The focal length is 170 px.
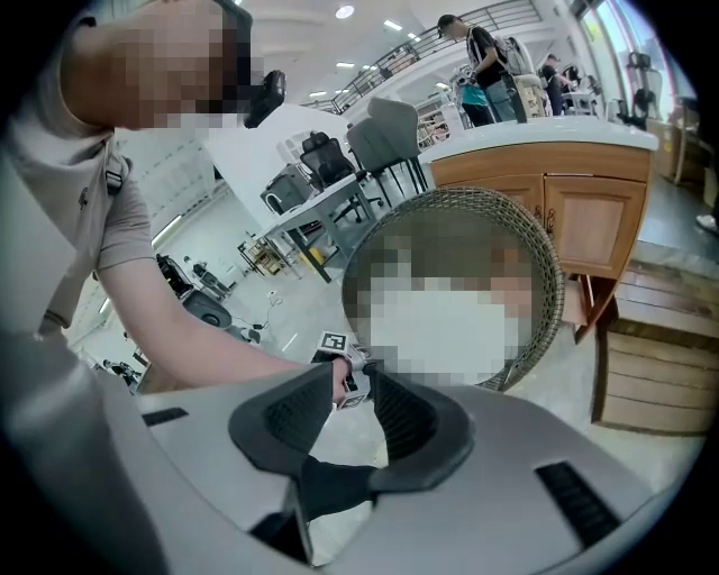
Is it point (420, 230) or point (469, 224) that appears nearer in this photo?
point (469, 224)

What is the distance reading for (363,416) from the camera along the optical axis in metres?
0.69

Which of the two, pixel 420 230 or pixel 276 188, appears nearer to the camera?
pixel 420 230

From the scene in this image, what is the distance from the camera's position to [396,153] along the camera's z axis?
3.660ft

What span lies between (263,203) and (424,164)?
301.1 centimetres

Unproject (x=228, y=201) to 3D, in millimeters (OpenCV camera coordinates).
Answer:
(-4006, -2543, 4231)

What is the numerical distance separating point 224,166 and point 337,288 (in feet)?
8.70

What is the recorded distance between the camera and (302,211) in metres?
1.01

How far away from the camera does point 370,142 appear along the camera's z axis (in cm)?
113.7

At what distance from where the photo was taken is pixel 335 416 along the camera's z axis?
741 mm

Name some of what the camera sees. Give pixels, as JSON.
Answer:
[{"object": "chair", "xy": [539, 282]}]

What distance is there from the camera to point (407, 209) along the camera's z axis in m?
0.47

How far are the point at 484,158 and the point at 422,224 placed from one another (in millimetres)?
238

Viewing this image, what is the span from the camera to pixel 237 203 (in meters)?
4.41

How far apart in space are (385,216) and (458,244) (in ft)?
0.76

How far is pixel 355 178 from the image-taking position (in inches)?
40.66

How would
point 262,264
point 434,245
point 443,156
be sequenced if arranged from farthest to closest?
point 262,264
point 434,245
point 443,156

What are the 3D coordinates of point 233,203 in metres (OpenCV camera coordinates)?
(-3.890, -2.488, 4.328)
